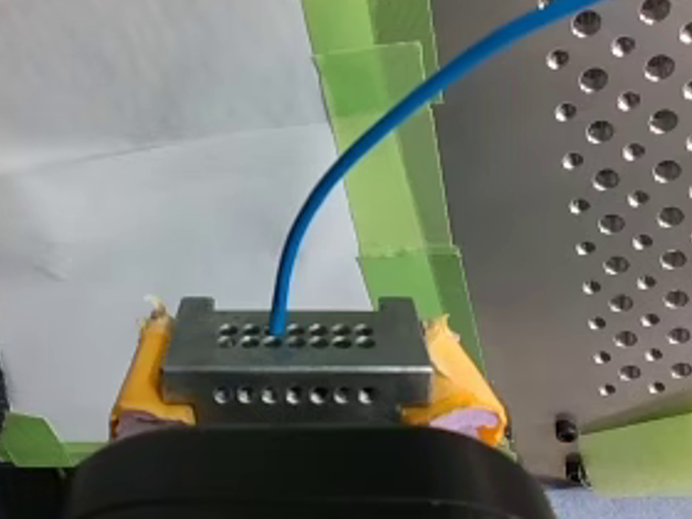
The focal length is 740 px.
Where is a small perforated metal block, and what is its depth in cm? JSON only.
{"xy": [334, 374], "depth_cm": 12.0}
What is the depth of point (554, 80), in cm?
25.5
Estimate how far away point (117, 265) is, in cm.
38.1
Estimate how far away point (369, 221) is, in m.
0.31
